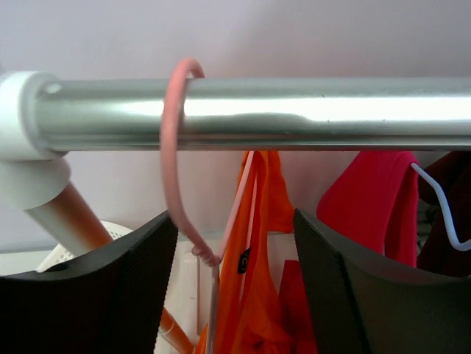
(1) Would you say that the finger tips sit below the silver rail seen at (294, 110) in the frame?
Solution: yes
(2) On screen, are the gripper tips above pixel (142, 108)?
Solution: no
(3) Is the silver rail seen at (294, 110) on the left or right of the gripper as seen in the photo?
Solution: right
